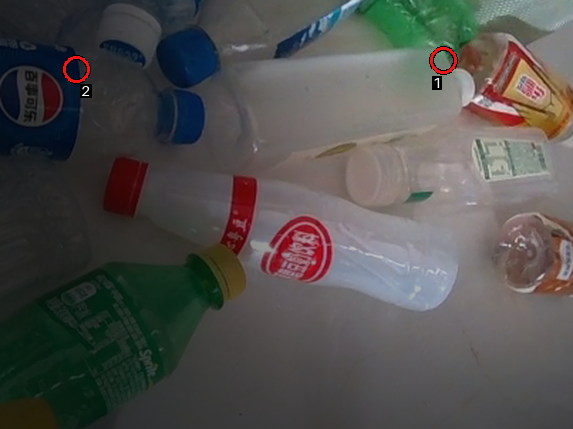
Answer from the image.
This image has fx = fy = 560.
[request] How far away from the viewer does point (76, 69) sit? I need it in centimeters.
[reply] 26.4
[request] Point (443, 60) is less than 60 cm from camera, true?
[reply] yep
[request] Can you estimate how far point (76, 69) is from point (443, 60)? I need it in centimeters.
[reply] 24.1
